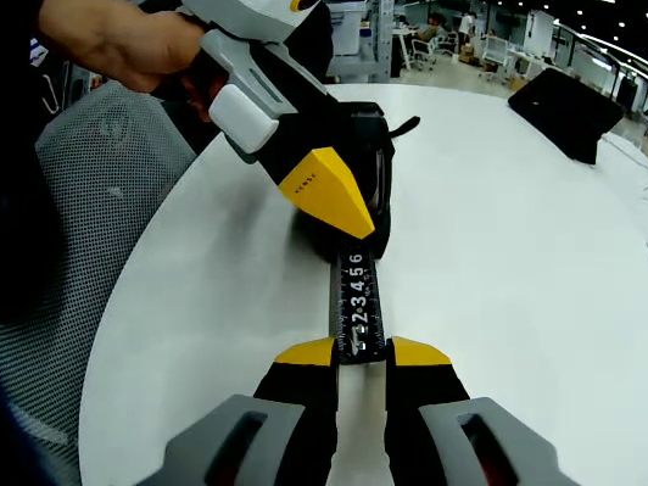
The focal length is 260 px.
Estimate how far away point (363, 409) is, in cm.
10.3
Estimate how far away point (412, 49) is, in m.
3.629
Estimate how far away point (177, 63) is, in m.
0.092
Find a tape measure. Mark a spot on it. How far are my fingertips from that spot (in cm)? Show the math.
Where the fingertips would meet: pixel (371, 328), depth ≈ 12.5 cm
Tape measure: pixel (358, 333), depth ≈ 11.3 cm
Ahead = object depth - fingertip depth = 11.3 - 12.5 = -1.2 cm
Right of the fingertips ≈ -0.6 cm
Down from the fingertips ≈ -0.4 cm
Straight-line distance = sqrt(ahead^2 + right^2 + down^2) = sqrt((-1.2)^2 + (-0.6)^2 + (-0.4)^2) = 1.4 cm
